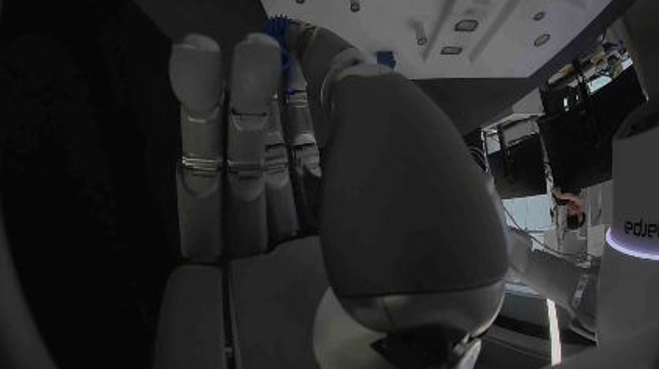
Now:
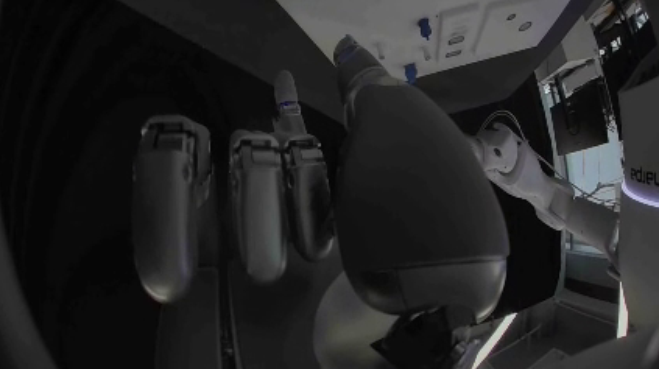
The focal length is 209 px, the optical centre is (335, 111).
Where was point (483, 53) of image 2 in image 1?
[480, 66]
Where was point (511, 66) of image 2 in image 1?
[491, 96]
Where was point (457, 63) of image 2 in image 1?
[442, 71]
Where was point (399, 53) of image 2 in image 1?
[378, 23]
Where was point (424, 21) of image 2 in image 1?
out of view
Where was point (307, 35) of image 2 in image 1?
out of view
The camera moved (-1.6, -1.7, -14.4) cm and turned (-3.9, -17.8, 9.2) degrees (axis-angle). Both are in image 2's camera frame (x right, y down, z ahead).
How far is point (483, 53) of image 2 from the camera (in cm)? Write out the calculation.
Same point in image 1: (480, 66)
Lens distortion: too large to triangulate
Depth ≈ 31.2 cm
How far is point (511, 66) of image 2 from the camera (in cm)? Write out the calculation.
Same point in image 1: (491, 96)
Lens distortion: too large to triangulate
Depth ≈ 37.7 cm
